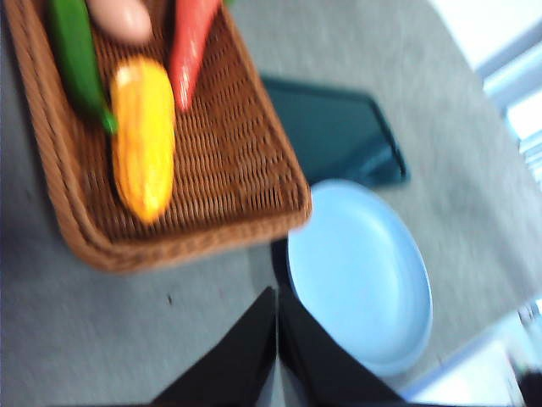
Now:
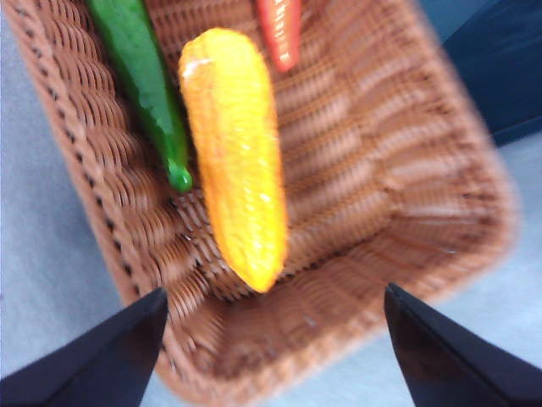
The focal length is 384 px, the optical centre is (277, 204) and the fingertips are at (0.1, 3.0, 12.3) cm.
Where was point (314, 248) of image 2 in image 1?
[184, 217]
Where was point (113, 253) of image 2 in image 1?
[51, 152]
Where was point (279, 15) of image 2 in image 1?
[184, 73]
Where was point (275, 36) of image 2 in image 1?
[179, 84]
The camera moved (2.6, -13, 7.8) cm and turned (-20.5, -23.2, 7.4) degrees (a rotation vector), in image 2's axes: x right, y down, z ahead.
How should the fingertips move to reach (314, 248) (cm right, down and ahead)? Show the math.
Same point in image 1: (184, 217)
Lens distortion: small
Without the rotation = (184, 217) rotated by (20.5, 23.2, -7.4) degrees = (336, 76)
Shift in y = 76 - 248 = -172 px
Pixels from centre = 76 - 204 = -128 px
Depth = (focal length * move down - pixels from centre * move ahead) / shift = (384 * (-13) - (-128) * 7.8) / (-172) = (-4992 - (-998.4)) / (-172) = -3993.6 / (-172) = 23.2 cm
Right of the camera = (x - centre x) * depth / focal length = (314 - 277) * 23.2 / 384 = 2.2 cm
Down from the camera = (y - centre y) * depth / focal length = (248 - 204) * 23.2 / 384 = 2.7 cm
From the fingertips = (right, down, depth) - fingertips = (2.2, 2.7, 23.2) - (0.1, 3.0, 12.3) = (2.1, -0.3, 10.9) cm
Is that point where the fingertips would close? no
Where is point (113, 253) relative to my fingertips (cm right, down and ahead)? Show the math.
Same point in image 1: (51, 152)
Lens distortion: small
Without the rotation = (51, 152) rotated by (20.5, 23.2, -7.4) degrees = (204, 36)
Shift in y = 36 - 253 = -217 px
Pixels from centre = 36 - 204 = -168 px
Depth = (focal length * move down - pixels from centre * move ahead) / shift = (384 * (-13) - (-168) * 7.8) / (-217) = (-4992 - (-1310.4)) / (-217) = -3681.6 / (-217) = 17.0 cm
Right of the camera = (x - centre x) * depth / focal length = (113 - 277) * 17.0 / 384 = -7.3 cm
Down from the camera = (y - centre y) * depth / focal length = (253 - 204) * 17.0 / 384 = 2.2 cm
From the fingertips = (right, down, depth) - fingertips = (-7.3, 2.2, 17.0) - (0.1, 3.0, 12.3) = (-7.4, -0.8, 4.7) cm
Is that point where the fingertips would close? no
